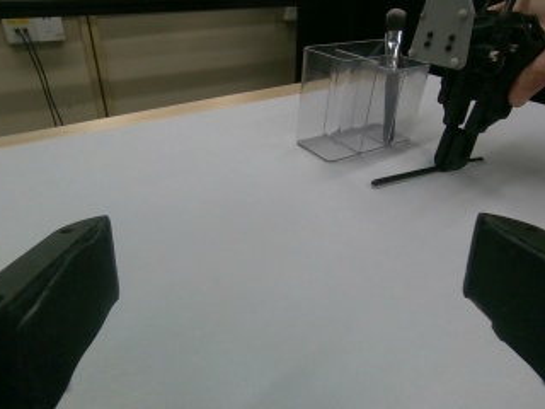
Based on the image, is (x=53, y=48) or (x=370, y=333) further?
(x=53, y=48)

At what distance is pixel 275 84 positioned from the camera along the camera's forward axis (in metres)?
1.872

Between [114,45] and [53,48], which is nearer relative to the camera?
[53,48]

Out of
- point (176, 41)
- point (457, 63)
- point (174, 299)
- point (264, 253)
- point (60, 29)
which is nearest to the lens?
point (174, 299)

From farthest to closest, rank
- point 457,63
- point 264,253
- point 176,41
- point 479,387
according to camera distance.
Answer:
point 176,41 → point 457,63 → point 264,253 → point 479,387

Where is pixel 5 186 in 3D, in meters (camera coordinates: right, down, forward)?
(-0.232, -0.016, 0.309)

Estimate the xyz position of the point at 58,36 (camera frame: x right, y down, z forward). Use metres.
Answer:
(-0.729, -0.572, 1.217)

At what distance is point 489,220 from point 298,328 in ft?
0.470

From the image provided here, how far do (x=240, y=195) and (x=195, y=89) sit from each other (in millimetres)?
1431

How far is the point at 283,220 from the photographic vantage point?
0.960ft

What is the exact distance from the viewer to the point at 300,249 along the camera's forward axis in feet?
0.866

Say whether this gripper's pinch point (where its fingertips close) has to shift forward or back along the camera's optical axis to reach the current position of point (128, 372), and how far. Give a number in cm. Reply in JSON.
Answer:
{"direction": "forward", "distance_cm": 6.5}

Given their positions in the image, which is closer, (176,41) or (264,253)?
(264,253)

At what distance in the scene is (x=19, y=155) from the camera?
1.165 ft

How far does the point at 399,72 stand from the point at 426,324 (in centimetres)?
24.7

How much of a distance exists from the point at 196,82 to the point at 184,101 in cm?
9.7

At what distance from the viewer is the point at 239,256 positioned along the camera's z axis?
254 mm

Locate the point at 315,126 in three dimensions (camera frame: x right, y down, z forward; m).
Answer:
(0.043, -0.078, 0.375)

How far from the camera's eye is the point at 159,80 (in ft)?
4.965

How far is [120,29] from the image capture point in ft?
4.386

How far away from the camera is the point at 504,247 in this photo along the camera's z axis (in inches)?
3.19

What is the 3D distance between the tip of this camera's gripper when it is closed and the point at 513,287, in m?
0.059

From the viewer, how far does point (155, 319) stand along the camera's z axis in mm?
206

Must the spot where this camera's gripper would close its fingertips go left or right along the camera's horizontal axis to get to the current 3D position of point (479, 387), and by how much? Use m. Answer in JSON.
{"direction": "right", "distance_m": 0.098}

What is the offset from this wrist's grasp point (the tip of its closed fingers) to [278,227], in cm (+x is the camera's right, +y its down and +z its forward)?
(0.0, 1.0, 17.0)

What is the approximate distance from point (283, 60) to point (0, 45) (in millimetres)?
1183

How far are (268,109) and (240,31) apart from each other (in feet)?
4.290
